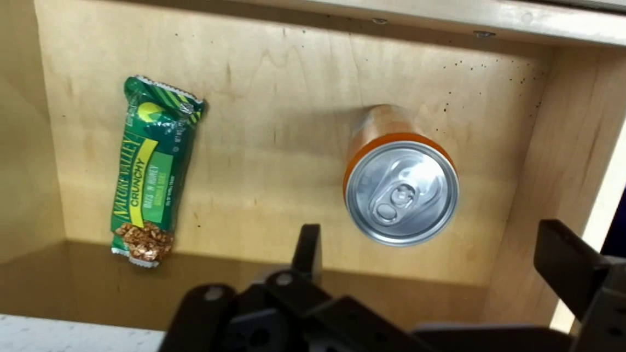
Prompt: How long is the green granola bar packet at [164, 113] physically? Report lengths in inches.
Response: 5.2 in, roughly.

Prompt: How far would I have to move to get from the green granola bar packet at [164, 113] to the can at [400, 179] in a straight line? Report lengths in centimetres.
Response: Somewhere around 17.1 cm.

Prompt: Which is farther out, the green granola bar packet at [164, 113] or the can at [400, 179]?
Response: That's the green granola bar packet.

